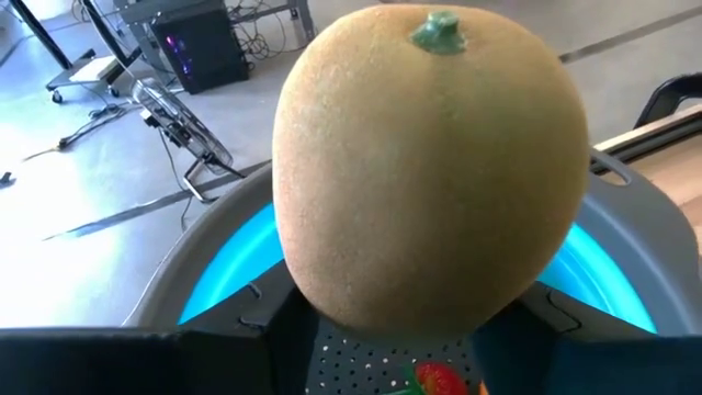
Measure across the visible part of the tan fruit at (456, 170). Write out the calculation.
True size ≈ 5.7 cm
Edges: (273, 170), (587, 170)
Size in pixels = 587 - 273 = 314 px
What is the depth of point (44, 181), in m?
2.057
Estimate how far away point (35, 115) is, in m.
2.617
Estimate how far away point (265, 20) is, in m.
3.051
